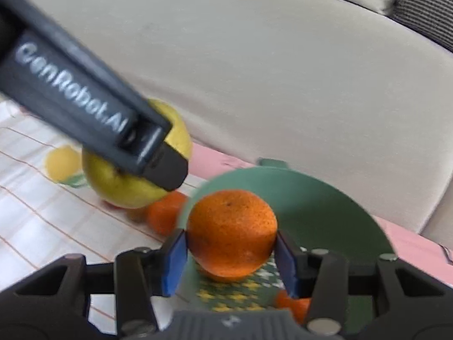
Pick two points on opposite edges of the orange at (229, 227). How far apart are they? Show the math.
Actual span ≈ 3.9 cm
Endpoints: (212, 193), (253, 272)
Span in the image = √((253 − 212)² + (272 − 193)²) = 89 px
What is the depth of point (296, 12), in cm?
44.4
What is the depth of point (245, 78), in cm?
47.0
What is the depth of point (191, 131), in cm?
51.0
